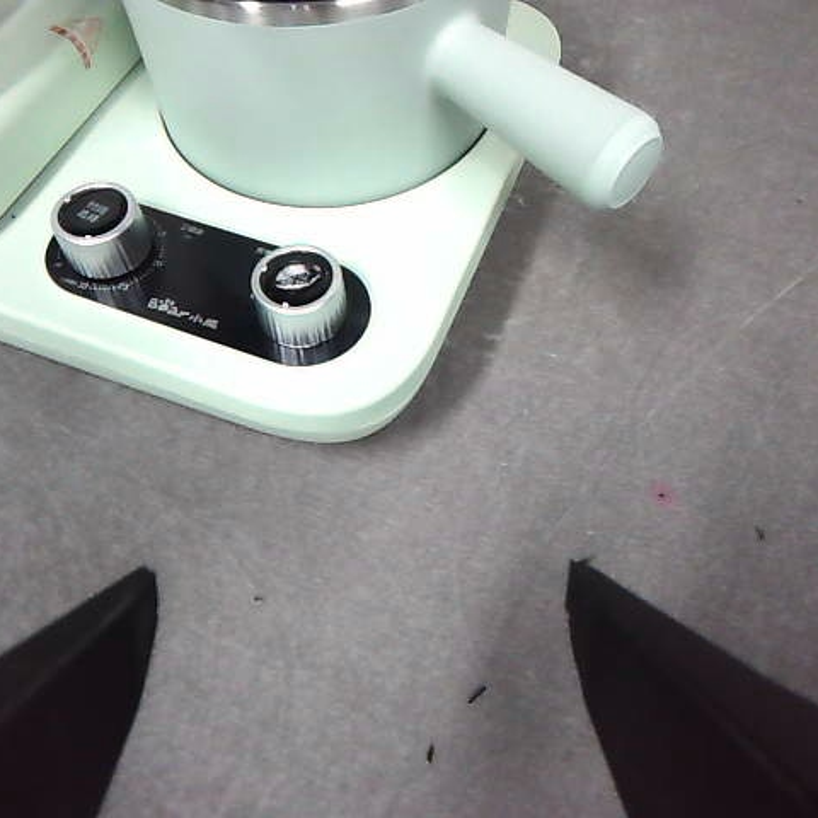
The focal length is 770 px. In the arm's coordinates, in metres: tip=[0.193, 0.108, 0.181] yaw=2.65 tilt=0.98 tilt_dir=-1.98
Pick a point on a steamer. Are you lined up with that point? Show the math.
Steamer: at (292, 103)
Going straight down, the gripper lands at: (412, 775)
Offset right in the picture ≈ -0.032 m
Offset up in the picture ≈ 0.200 m
Picture right, in the arm's axes = (cos(yaw), sin(yaw)) = (cos(2.65), sin(2.65)) = (-0.882, 0.472)
Picture up, in the arm's axes = (-sin(yaw), cos(yaw)) = (-0.472, -0.882)
Move = offset right × picture right + offset up × picture up = -0.032 × (-0.882, 0.472) + 0.200 × (-0.472, -0.882) = (-0.066, -0.192) m
Target = tip + move = (0.193, 0.108) + (-0.066, -0.192) = (0.127, -0.084) m
Length of the move = √((-0.066)² + (-0.192)²) = 0.203 m
Lined up (within 0.02 m)? 0.203 ≥ 0.02, so no
